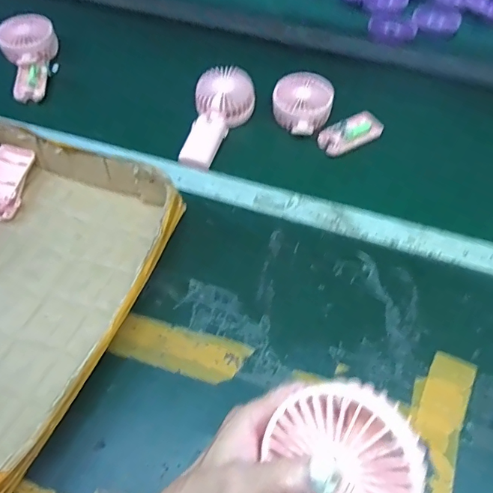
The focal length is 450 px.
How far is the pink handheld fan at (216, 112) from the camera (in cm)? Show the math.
Edge pixels: (232, 66), (207, 169)
Actual size: about 15.8 cm
Size in pixels = sqrt((232 - 207)^2 + (169 - 66)^2) = 106 px
Depth = focal length * actual size / size in pixels = 450 * 15.8 / 106 = 67.1 cm
